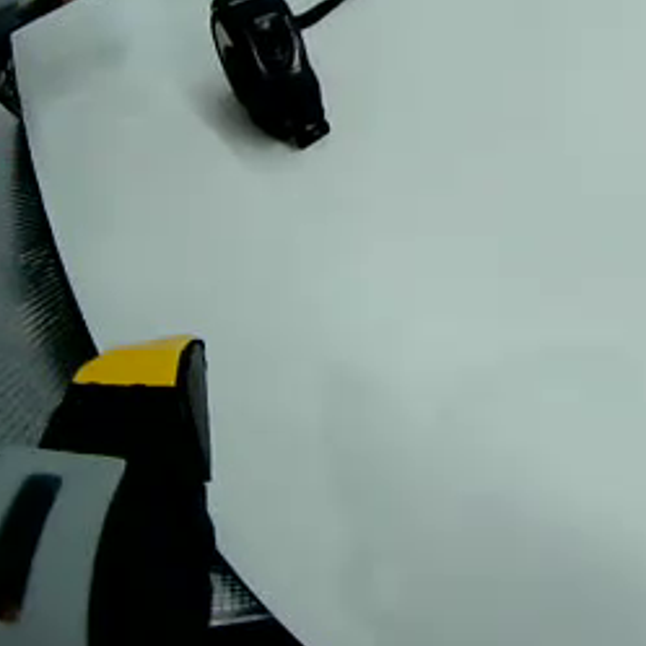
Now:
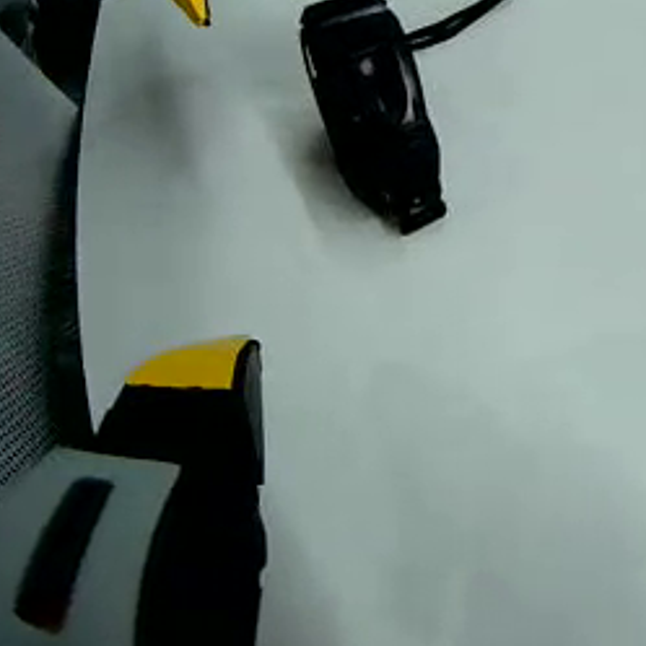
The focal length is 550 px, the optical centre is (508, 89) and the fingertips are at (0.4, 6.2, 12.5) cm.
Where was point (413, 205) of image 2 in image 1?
[306, 127]
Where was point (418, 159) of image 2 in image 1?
[306, 94]
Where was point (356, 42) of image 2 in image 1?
[256, 13]
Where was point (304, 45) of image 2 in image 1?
[215, 23]
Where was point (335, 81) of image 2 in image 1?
[245, 39]
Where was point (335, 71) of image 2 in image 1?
[244, 32]
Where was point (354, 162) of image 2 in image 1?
[257, 103]
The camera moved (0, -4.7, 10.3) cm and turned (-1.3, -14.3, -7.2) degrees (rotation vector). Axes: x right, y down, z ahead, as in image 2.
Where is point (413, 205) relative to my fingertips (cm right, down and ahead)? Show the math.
In image 1: (306, 127)
Lens distortion: small
Without the rotation = (306, 127) rotated by (1.3, 14.3, 7.2) degrees = (449, 97)
Shift in y = 97 − 205 = -108 px
Pixels from centre = 97 − 89 = 8 px
Depth = (focal length × move down − pixels from centre × move ahead) / shift = (550 × (-4.7) − 8 × 10.3) / (-108) = (-2585 − 82.4) / (-108) = -2667.4 / (-108) = 24.7 cm
Right of the camera ≈ -4.4 cm
Down from the camera ≈ 5.3 cm
Offset = (right, down, depth) − fingertips = (-4.4, 5.3, 24.7) − (0.4, 6.2, 12.5) = (-4.8, -0.9, 12.2) cm
Would closing now pinch that exact spot? no
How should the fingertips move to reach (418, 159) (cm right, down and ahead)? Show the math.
In image 1: (306, 94)
Lens distortion: small
Without the rotation = (306, 94) rotated by (1.3, 14.3, 7.2) degrees = (453, 66)
Shift in y = 66 − 159 = -93 px
Pixels from centre = 66 − 89 = -23 px
Depth = (focal length × move down − pixels from centre × move ahead) / shift = (550 × (-4.7) − (-23) × 10.3) / (-93) = (-2585 − (-236.9)) / (-93) = -2348.1 / (-93) = 25.2 cm
Right of the camera = (x − centre x) × depth / focal length = (418 − 508) × 25.2 / 550 = -4.1 cm
Down from the camera = (y − centre y) × depth / focal length = (159 − 89) × 25.2 / 550 = 3.2 cm
Offset = (right, down, depth) − fingertips = (-4.1, 3.2, 25.2) − (0.4, 6.2, 12.5) = (-4.5, -3.0, 12.7) cm
Would closing now pinch that exact spot? no
